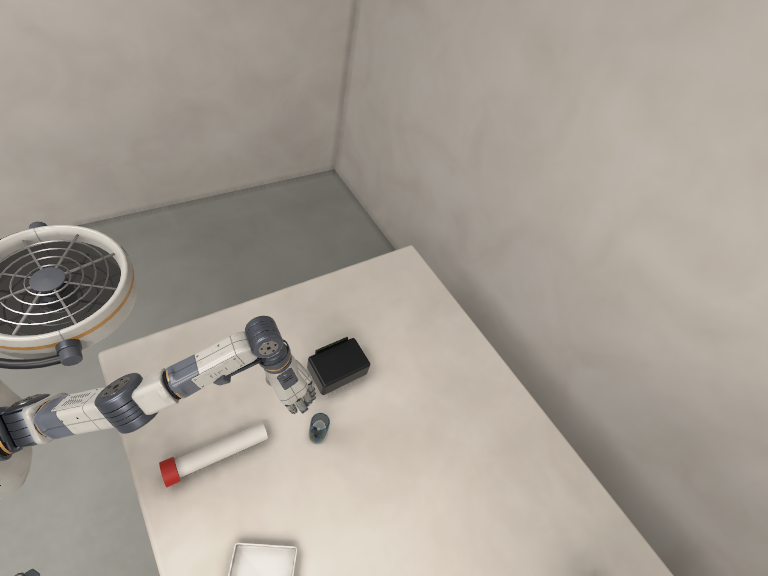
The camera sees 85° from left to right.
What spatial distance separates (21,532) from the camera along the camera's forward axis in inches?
66.10

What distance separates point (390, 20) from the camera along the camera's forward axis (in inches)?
89.51

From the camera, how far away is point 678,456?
1684mm

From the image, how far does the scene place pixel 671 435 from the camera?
5.512 ft

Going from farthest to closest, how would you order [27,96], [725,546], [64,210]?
[64,210]
[27,96]
[725,546]

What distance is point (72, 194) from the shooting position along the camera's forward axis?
8.004ft

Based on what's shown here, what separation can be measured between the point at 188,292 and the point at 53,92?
1157 millimetres

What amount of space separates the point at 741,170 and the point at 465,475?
122.4 centimetres

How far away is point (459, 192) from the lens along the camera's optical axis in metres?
2.26

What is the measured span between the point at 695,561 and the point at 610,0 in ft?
7.26

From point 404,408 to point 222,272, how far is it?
1.68 metres

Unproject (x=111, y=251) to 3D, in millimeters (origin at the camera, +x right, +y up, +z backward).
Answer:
(-588, 79, -904)

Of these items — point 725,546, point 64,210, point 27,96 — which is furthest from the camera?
point 64,210

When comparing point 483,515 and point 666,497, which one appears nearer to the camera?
point 483,515

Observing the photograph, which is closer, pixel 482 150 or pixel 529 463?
pixel 529 463

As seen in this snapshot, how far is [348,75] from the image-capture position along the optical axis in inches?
110.04

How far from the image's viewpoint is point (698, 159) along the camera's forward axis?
4.267ft

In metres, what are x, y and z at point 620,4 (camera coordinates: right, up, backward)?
(0.757, 0.908, -1.341)

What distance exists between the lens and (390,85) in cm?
245.6

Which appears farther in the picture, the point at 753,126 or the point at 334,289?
the point at 334,289

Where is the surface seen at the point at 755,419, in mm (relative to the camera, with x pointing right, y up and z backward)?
(1246, -441, -1404)

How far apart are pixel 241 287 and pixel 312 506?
1.66m

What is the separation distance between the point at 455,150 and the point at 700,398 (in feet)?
4.97
